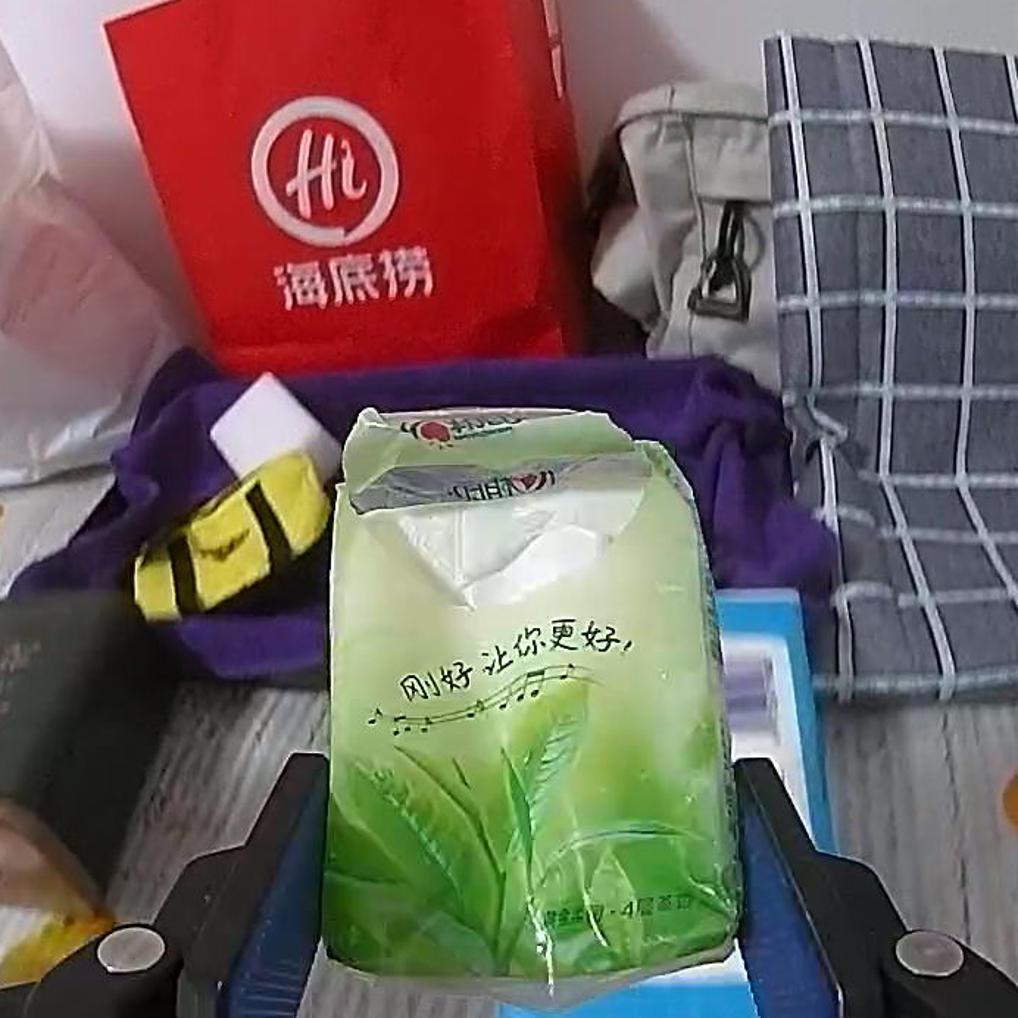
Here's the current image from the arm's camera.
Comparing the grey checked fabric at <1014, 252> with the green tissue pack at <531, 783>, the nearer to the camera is the green tissue pack.
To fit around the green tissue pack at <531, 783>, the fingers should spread 1.9 inches.
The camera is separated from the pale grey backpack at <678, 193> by 17.6 inches.
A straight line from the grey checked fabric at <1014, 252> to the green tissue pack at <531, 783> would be 14.9 inches long.
